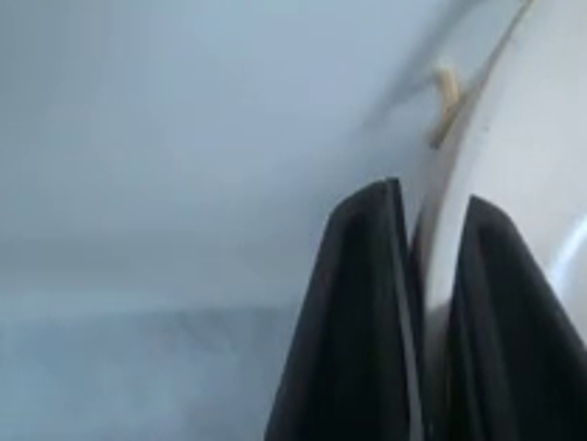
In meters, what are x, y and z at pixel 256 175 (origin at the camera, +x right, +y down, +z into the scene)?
(-0.019, -0.025, 0.520)

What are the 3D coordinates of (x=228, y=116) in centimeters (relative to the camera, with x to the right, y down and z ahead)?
(-2.9, -4.8, 42.7)

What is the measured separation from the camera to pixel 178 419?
934 mm

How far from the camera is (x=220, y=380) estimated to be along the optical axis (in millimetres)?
957

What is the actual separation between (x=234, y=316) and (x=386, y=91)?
0.590 m

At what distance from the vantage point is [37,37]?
332 millimetres

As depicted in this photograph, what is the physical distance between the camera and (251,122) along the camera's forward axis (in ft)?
1.442

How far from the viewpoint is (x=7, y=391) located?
35.28 inches

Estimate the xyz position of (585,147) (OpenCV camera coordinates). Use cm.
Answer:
(4.7, -1.2, 14.5)

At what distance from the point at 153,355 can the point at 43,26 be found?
0.658m

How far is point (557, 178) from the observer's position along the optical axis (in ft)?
0.474

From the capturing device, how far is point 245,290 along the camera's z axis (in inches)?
32.36

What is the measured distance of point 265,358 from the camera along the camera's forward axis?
0.978 m

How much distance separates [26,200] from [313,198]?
0.177 meters

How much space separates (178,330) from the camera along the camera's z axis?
3.154 ft
